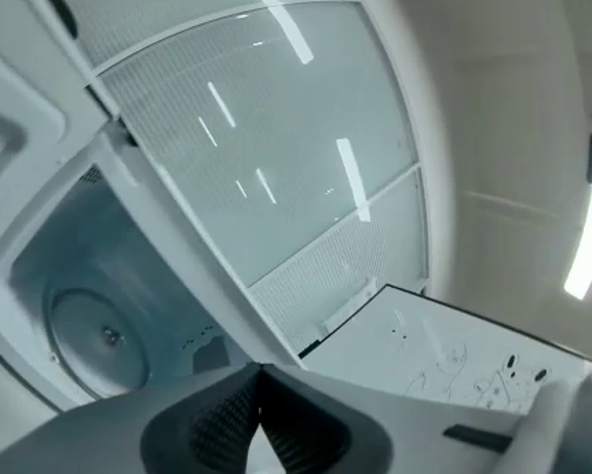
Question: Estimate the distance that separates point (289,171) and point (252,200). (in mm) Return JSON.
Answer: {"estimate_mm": 226}

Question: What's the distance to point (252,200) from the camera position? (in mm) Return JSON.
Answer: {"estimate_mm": 900}

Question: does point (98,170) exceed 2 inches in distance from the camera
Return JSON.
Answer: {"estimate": true}

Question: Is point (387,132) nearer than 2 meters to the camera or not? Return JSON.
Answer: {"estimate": true}

